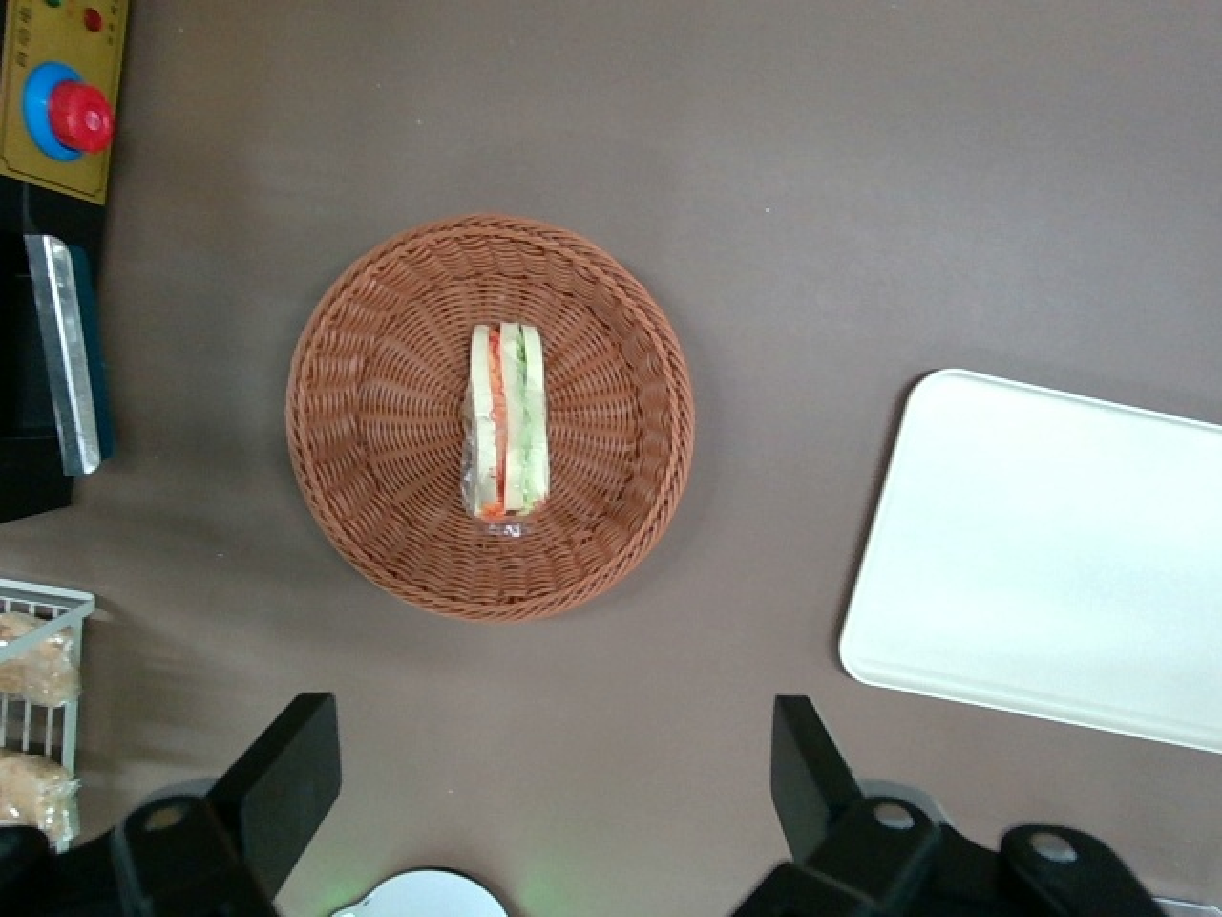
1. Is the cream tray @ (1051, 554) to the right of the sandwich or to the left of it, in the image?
Right.
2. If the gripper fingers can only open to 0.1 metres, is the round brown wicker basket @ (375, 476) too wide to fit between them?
Yes.
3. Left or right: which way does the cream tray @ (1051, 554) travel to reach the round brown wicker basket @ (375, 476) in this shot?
Left.
